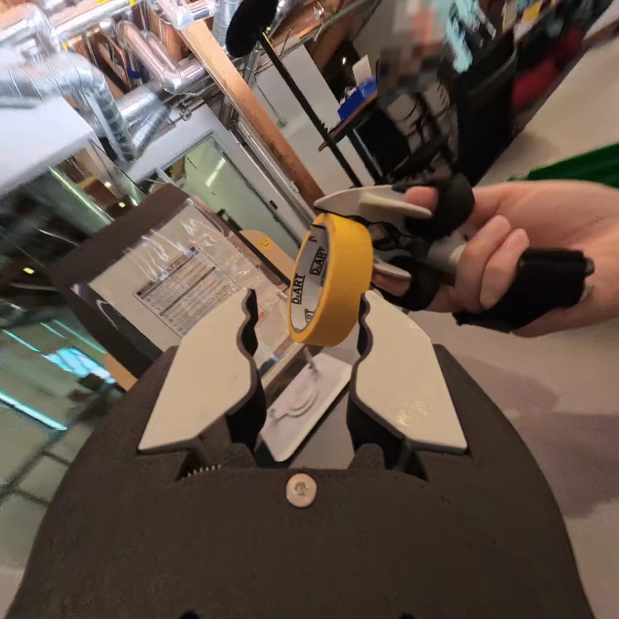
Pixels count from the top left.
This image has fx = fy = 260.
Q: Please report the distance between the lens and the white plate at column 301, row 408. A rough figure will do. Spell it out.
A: Fifty-three centimetres.
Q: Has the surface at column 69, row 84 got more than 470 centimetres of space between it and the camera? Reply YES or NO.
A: NO.
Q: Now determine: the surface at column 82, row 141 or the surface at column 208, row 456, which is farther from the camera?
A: The surface at column 82, row 141.
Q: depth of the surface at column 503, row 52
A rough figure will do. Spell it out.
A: Ninety-one centimetres.
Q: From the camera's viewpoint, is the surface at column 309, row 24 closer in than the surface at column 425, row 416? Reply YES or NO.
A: NO.
